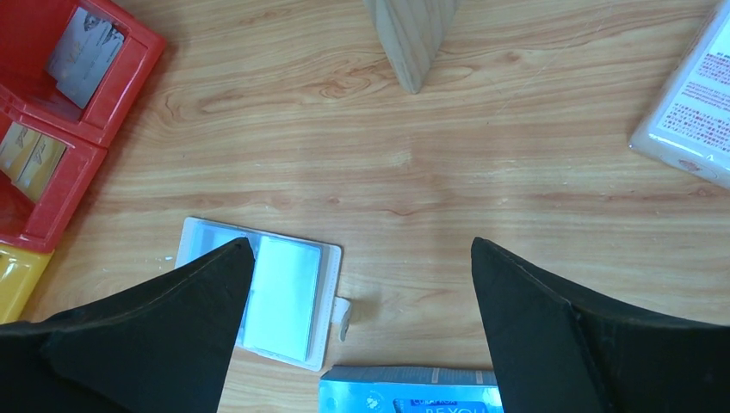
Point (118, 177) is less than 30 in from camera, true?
yes

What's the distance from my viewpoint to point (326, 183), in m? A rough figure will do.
I'd estimate 0.32 m.

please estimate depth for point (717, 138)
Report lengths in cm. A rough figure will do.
Depth: 22 cm.

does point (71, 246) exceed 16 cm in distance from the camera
yes

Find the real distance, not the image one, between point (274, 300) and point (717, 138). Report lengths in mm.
I get 329 mm.

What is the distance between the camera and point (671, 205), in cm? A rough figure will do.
Roughly 25 cm.

